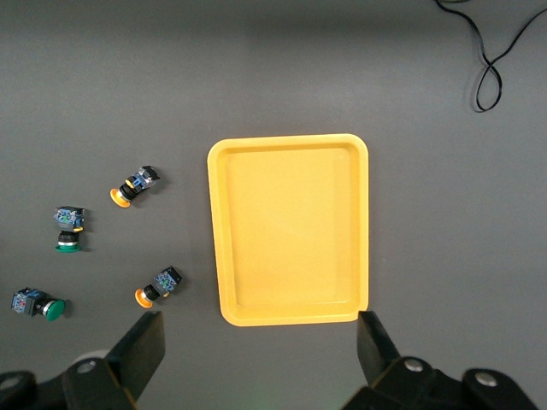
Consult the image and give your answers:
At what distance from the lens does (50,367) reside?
65.4 cm

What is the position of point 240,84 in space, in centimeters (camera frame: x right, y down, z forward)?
(-5.9, -20.4, 55.4)

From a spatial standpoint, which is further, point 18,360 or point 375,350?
point 18,360

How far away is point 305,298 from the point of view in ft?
2.029

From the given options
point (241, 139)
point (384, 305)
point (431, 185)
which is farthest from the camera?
point (384, 305)

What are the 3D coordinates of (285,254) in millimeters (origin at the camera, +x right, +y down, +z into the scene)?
(17, 89, 603)

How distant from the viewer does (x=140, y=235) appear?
23.79 inches

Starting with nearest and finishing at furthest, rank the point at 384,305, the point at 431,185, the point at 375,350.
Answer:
the point at 375,350, the point at 431,185, the point at 384,305

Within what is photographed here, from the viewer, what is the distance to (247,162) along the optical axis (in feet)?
1.879

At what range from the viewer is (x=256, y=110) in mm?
561

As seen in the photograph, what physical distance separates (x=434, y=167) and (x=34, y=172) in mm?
708

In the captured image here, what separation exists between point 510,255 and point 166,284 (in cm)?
63.0

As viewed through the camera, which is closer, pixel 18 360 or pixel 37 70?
pixel 37 70

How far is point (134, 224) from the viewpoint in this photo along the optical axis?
60.1cm

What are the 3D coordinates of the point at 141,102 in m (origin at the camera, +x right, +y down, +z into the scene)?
(-0.229, -0.177, 0.561)

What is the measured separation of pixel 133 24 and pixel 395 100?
452 millimetres

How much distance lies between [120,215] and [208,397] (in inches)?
15.86

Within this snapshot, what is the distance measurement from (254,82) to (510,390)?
21.23 inches

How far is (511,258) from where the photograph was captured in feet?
1.983

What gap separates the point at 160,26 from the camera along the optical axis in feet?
1.768

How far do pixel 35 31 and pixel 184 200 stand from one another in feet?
1.203

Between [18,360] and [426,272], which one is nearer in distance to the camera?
[426,272]

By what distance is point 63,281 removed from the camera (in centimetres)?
62.2
